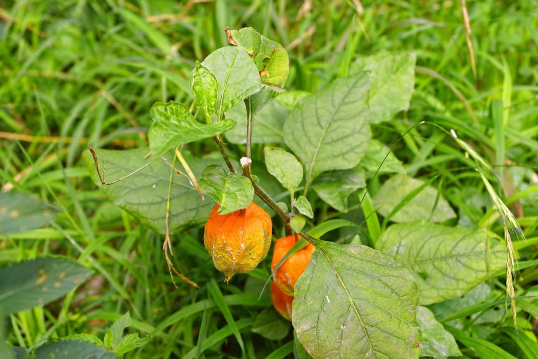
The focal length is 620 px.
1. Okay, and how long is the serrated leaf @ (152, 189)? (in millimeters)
approximately 99 millimeters
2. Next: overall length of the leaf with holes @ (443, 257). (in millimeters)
approximately 98 millimeters
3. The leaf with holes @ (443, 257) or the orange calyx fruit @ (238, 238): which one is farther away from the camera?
the leaf with holes
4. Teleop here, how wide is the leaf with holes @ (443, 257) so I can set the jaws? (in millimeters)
approximately 57 millimeters
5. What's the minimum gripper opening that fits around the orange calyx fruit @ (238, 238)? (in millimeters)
approximately 44 millimeters
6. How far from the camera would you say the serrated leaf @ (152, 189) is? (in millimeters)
approximately 452 millimeters
